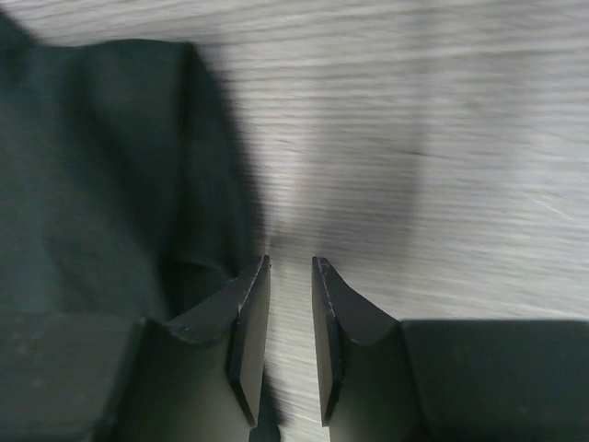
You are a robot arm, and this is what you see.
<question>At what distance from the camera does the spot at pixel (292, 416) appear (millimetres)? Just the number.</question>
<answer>188</answer>
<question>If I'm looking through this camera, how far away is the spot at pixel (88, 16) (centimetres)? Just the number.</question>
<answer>15.2</answer>
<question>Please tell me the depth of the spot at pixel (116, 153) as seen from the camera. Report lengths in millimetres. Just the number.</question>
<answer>144</answer>
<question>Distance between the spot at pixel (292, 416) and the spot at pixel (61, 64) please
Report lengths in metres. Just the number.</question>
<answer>0.195</answer>
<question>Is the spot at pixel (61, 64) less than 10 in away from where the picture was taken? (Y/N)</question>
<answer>Y</answer>
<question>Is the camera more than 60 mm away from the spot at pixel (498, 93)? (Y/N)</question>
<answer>Y</answer>
